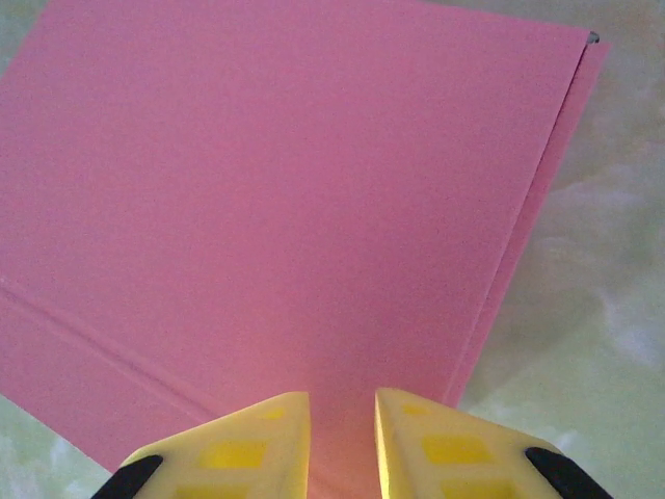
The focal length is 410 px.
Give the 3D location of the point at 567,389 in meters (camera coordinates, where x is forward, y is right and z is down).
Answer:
(0.130, 0.076, 0.045)

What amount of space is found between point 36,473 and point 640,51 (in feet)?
1.097

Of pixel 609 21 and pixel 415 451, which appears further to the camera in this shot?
pixel 609 21

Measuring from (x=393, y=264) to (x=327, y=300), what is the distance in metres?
0.020

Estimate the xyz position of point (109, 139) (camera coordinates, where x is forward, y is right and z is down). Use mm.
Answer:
(142, -80, -39)

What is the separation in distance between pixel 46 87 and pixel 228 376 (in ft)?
0.437

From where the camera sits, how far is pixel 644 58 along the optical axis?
0.400ft

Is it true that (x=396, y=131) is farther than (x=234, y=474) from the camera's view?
Yes

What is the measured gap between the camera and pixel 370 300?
107mm

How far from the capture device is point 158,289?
127mm

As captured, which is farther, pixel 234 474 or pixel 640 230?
pixel 640 230

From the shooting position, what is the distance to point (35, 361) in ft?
0.445

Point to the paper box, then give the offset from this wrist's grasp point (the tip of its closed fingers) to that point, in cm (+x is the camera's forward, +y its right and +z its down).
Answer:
[292,187], offset (2.6, -1.4, -5.5)

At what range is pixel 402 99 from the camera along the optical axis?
4.53 inches

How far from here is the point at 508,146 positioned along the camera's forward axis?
106 millimetres

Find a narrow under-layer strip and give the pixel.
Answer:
[540, 208]

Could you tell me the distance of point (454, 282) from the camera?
4.06 inches

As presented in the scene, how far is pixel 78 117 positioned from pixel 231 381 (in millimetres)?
112

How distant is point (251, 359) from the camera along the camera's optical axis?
11.4cm
